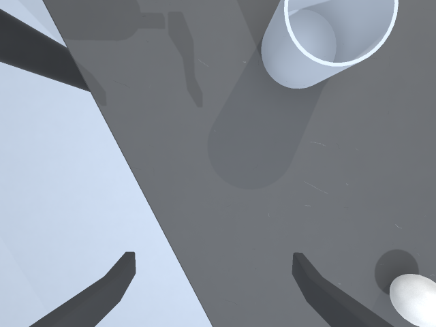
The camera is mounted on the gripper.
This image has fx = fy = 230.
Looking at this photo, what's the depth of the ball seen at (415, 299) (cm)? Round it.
27
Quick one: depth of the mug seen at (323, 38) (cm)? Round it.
27
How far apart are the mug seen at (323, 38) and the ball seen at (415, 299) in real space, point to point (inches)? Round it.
13
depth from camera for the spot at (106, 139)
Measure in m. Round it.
1.01
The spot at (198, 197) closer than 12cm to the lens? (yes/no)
No.
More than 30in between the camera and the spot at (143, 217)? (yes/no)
Yes.
